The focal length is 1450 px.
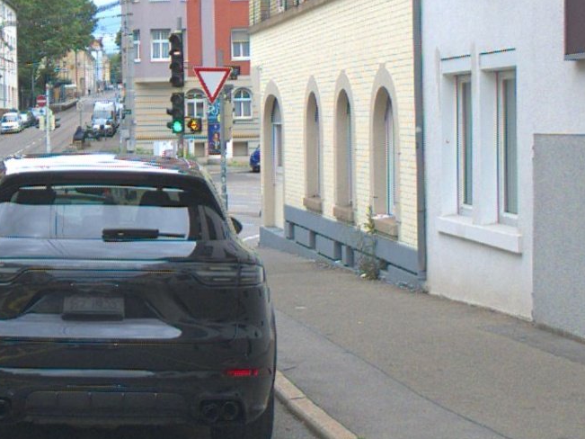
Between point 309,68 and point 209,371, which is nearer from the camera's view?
point 209,371

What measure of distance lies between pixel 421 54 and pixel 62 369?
11.0 metres

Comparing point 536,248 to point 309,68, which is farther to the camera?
point 309,68

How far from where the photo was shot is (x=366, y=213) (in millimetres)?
21560

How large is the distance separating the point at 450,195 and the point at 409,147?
6.24ft

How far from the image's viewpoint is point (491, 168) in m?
15.7

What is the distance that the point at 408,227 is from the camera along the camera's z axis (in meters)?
19.0

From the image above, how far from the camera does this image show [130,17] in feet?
228

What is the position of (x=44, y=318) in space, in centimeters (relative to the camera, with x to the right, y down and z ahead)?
(-126, 49, 737)

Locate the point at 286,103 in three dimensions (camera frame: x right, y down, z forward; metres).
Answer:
(-0.13, -2.12, 28.20)

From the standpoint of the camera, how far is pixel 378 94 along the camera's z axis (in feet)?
67.3

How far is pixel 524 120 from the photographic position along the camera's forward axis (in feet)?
47.1

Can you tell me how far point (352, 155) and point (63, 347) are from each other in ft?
52.6

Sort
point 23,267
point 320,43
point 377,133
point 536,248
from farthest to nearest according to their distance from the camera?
point 320,43
point 377,133
point 536,248
point 23,267

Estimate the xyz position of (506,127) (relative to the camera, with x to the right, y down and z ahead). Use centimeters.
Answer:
(221, -92, 1561)

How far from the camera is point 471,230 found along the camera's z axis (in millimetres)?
16119

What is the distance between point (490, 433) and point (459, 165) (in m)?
8.79

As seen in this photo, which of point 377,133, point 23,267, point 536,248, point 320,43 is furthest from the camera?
point 320,43

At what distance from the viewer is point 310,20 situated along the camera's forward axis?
25.5 metres

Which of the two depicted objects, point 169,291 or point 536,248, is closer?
point 169,291

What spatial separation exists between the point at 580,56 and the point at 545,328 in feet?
8.08

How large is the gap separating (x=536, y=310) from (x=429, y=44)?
4.51 m

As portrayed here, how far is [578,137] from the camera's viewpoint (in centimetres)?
1261
